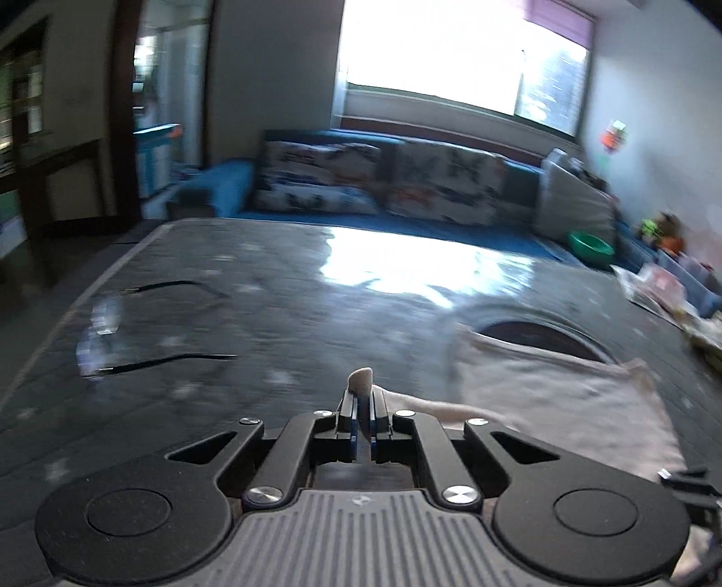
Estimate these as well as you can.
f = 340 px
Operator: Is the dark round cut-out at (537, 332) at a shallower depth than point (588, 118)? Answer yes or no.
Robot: yes
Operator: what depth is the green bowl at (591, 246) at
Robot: roughly 157.9 centimetres
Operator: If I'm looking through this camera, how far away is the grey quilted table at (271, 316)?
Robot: roughly 35.6 centimetres
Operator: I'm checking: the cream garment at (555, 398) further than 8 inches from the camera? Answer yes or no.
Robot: yes
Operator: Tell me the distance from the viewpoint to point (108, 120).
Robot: roughly 150.1 centimetres
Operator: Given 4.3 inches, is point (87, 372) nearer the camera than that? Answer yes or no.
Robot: no
